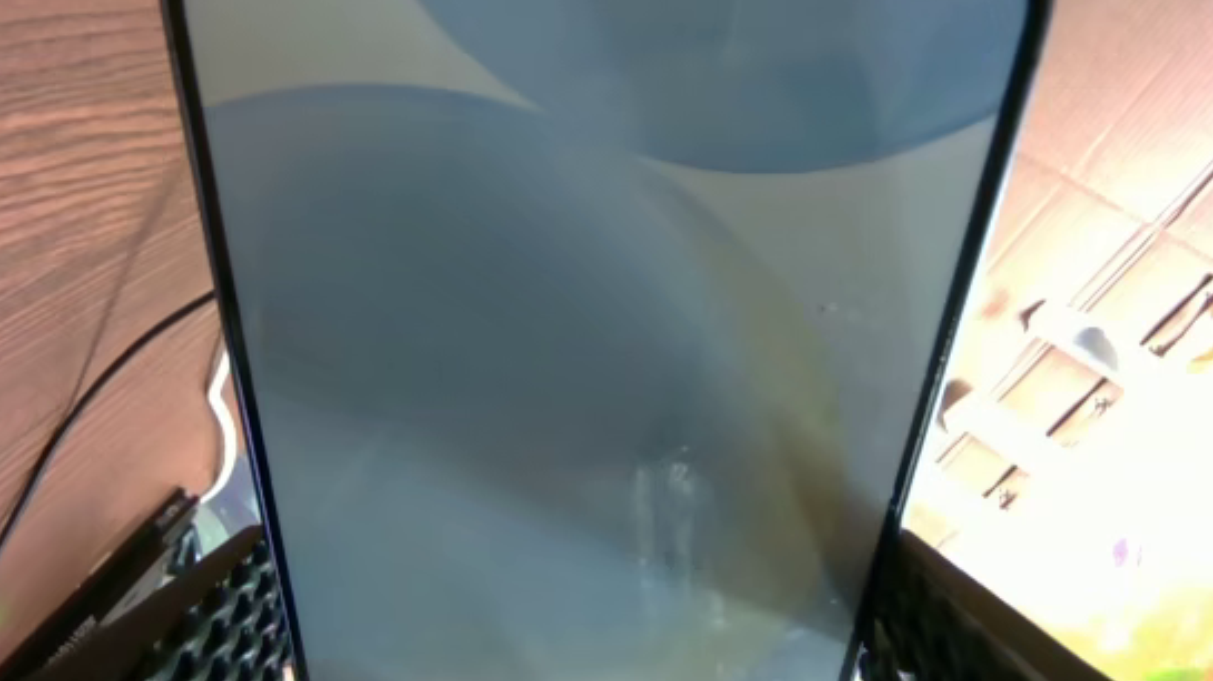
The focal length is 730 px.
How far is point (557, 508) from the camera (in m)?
0.09
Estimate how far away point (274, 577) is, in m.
0.09
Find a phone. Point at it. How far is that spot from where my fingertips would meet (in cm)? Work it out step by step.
Where the fingertips would meet: at (548, 568), depth: about 9.5 cm
Phone: at (602, 143), depth: about 6.7 cm
Ahead = object depth - fingertip depth = 6.7 - 9.5 = -2.8 cm
Right of the fingertips: about 0.5 cm
Down from the fingertips: about -4.9 cm
Straight-line distance = sqrt(ahead^2 + right^2 + down^2) = sqrt((-2.8)^2 + 0.5^2 + (-4.9)^2) = 5.7 cm
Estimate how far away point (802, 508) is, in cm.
8.4
